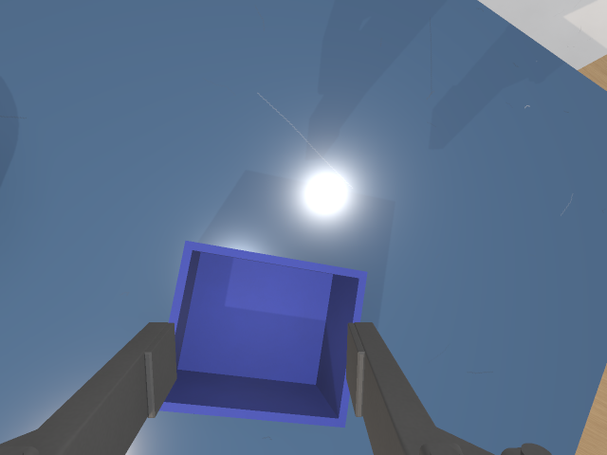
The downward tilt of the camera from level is 78°.
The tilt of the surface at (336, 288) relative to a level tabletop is 90°.
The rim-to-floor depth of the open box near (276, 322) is 5.2 centimeters.
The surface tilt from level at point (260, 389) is 90°.
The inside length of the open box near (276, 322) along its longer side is 8.9 centimeters.
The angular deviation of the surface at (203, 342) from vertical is 90°.
